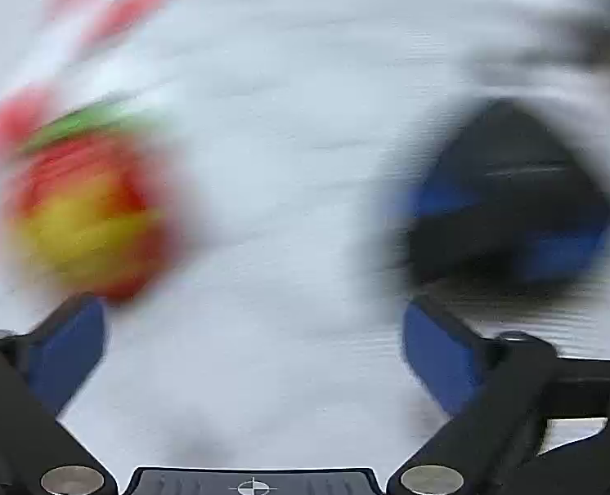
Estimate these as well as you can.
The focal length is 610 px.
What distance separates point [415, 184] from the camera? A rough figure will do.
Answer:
23 centimetres
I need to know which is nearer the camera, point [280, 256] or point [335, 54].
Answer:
Point [280, 256]
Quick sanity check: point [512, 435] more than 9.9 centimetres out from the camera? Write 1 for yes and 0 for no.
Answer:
0
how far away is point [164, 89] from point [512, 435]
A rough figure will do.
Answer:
32 centimetres
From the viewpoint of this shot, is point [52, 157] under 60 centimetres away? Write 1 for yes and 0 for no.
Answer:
1
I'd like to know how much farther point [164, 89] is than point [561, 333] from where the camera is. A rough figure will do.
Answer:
15 centimetres
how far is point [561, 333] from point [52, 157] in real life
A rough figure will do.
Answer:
21 centimetres
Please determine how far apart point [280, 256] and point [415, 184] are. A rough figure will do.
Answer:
7 centimetres
